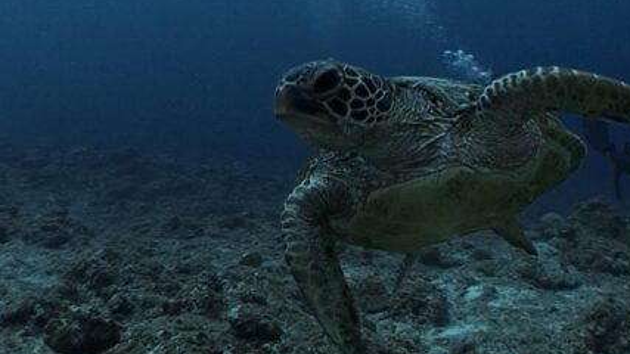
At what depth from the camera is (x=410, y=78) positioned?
3.82 metres

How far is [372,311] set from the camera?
15.2 feet

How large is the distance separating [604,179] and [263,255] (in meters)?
28.5

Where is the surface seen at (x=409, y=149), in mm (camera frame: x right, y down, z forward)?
(554, -160, 3462)

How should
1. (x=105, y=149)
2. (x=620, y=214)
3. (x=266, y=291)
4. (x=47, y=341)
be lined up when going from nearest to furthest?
(x=47, y=341) < (x=266, y=291) < (x=620, y=214) < (x=105, y=149)

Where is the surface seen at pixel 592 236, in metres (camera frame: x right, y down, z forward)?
(3.50, 0.75, 7.35)

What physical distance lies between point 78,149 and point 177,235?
1362 cm

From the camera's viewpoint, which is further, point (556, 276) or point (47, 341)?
point (556, 276)

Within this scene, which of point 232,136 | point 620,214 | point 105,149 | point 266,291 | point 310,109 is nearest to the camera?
point 310,109

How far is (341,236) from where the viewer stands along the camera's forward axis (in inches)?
148

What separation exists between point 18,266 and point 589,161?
1663 inches

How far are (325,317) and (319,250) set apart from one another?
35cm

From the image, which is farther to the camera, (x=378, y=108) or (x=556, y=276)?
(x=556, y=276)

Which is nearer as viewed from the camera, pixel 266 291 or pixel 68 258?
pixel 266 291

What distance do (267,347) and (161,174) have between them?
498 inches

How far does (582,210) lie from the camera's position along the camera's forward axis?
8.09 m

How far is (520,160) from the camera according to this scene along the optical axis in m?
3.50

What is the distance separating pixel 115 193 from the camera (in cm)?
1285

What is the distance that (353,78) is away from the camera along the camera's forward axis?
3.25m

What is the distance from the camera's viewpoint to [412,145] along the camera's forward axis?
3463 millimetres

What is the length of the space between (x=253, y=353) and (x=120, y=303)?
4.80 feet

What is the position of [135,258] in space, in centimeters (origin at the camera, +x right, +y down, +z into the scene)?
(-184, 84, 640)

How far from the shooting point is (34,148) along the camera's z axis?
2100 cm
